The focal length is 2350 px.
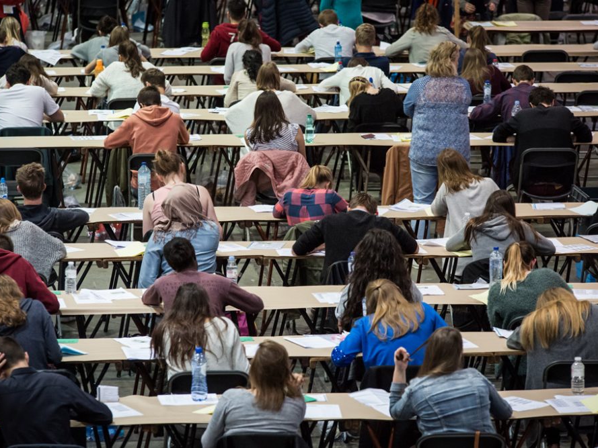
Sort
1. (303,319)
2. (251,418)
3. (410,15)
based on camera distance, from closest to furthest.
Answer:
(251,418) → (303,319) → (410,15)

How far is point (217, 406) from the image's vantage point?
9923 millimetres

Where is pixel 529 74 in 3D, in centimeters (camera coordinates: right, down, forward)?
(199, -129, 2029)

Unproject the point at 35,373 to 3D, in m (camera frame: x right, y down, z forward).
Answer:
(-1.13, 0.64, 10.10)

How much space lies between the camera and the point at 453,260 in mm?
16481

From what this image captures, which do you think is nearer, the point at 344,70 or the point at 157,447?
the point at 157,447

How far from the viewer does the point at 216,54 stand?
24284 millimetres

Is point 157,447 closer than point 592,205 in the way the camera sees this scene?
Yes

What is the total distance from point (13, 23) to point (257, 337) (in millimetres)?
11208

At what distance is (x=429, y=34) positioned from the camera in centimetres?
2379

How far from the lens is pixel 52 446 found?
9355 millimetres

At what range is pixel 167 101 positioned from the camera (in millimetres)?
19613

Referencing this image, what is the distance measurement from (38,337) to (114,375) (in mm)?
3236

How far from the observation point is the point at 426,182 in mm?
18340

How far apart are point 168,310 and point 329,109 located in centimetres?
944

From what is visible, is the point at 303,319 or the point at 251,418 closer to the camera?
the point at 251,418

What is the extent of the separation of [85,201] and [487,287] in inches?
290

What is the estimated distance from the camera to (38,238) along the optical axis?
13779 mm

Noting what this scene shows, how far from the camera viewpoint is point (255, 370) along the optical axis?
32.6ft

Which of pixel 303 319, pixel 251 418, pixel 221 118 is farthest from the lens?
pixel 221 118

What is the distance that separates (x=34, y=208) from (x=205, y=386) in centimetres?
416

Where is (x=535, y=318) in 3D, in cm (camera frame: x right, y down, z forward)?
(118, 47, 1175)

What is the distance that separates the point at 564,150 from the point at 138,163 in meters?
3.28
